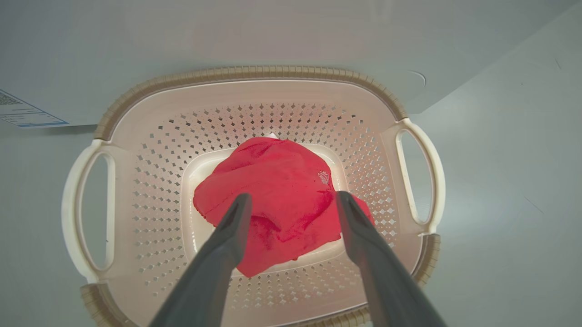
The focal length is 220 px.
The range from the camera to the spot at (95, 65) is 17 cm.
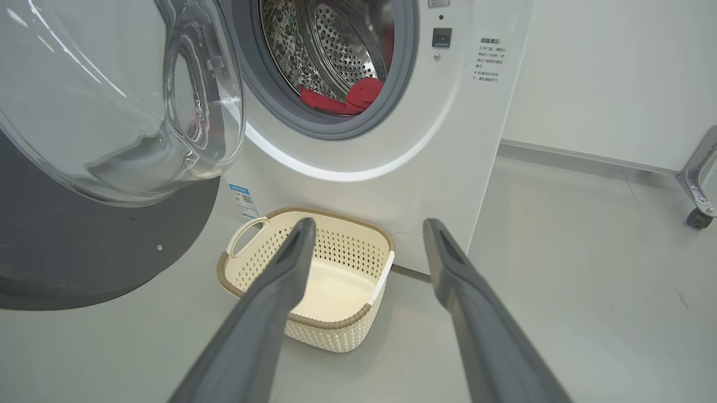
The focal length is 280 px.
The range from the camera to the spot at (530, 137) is 84 cm.
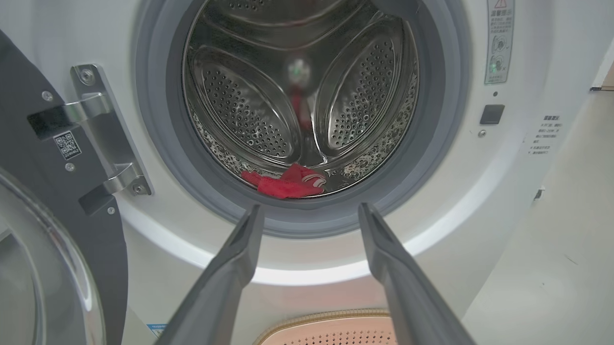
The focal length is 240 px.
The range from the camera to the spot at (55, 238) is 16 cm.
